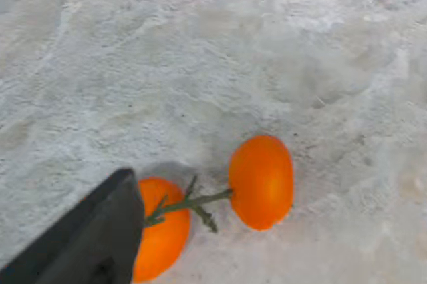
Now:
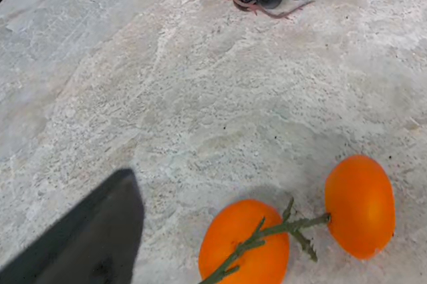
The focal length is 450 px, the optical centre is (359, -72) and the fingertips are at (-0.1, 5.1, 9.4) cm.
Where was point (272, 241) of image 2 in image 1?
[174, 216]
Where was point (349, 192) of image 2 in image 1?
[252, 170]
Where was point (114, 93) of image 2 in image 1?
[9, 68]
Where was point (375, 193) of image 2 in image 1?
[278, 170]
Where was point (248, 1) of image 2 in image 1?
out of view
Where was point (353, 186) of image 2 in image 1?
[257, 164]
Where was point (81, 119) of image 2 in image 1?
out of view
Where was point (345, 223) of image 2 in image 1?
[247, 198]
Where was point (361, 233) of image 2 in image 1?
[262, 207]
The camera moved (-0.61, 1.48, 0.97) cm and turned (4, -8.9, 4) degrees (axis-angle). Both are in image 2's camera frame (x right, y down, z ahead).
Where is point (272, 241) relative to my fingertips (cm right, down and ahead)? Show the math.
Same point in image 1: (174, 216)
Lens distortion: small
With the camera's turn undone = (174, 216) rotated by (-4, 8.9, -4) degrees = (266, 257)
Shift in y = 257 − 241 = 16 px
Pixels from centre = 257 − (-72) = 329 px
Depth = (focal length × move down − pixels from centre × move ahead) / shift = (450 × 1.48 − 329 × 0.97) / 16 = (666 − 319.13) / 16 = 346.87 / 16 = 21.7 cm
Right of the camera ≈ -4.1 cm
Down from the camera ≈ 14.1 cm
From the fingertips = (right, down, depth) − fingertips = (-4.1, 14.1, 21.7) − (-0.1, 5.1, 9.4) = (-4.0, 9.0, 12.3) cm
Is that point where the fingertips would close? no
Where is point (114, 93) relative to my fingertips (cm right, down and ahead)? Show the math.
Same point in image 1: (9, 68)
Lens distortion: small, but non-square pixels can throw off triangulation
Depth ≈ 28.9 cm
Right of the camera ≈ -15.7 cm
Down from the camera ≈ 9.9 cm
From the fingertips = (right, down, depth) − fingertips = (-15.7, 9.9, 28.9) − (-0.1, 5.1, 9.4) = (-15.6, 4.8, 19.5) cm
Is that point where the fingertips would close? no
